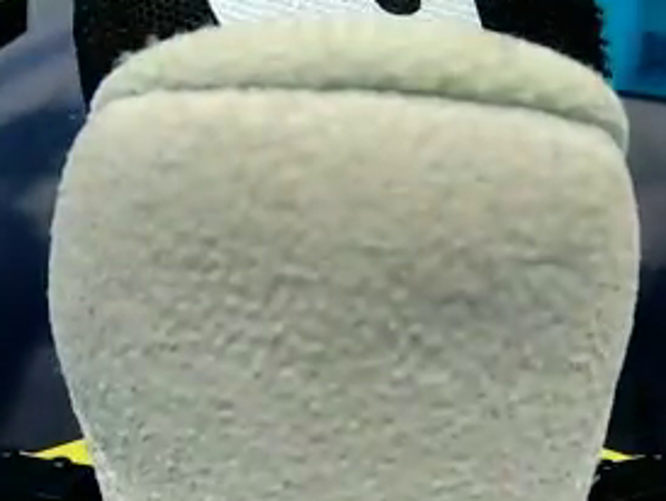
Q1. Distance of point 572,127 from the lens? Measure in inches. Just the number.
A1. 1.9

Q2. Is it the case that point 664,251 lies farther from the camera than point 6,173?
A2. no

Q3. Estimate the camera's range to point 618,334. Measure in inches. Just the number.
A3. 2.0

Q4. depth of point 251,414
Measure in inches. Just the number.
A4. 2.0

